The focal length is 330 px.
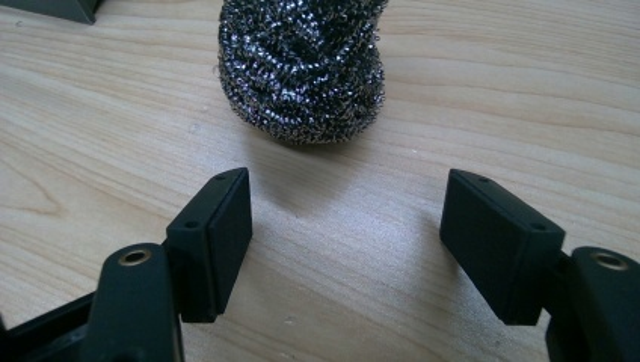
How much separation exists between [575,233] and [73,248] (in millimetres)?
168

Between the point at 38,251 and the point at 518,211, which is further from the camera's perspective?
the point at 38,251

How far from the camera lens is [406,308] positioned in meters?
0.099

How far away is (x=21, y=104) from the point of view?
0.441ft

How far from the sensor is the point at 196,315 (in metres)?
0.068

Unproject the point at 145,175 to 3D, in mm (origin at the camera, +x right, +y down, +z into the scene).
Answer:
(-63, -2, 119)

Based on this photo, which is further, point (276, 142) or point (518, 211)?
point (276, 142)

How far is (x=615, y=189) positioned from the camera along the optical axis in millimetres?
118

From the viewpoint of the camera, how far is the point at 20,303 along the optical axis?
9.9cm

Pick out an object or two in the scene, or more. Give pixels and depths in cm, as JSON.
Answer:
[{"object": "springy scourer", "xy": [301, 68], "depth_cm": 8.9}]

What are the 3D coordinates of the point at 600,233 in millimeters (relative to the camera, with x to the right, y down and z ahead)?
(95, 18, 110)

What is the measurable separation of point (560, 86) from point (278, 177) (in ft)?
0.415

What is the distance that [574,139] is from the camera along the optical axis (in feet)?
0.418

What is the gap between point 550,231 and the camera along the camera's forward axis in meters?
0.063

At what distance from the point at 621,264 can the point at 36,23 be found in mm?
234

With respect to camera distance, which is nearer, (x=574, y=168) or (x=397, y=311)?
(x=397, y=311)

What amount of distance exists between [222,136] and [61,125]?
66mm

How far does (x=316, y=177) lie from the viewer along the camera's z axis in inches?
4.69
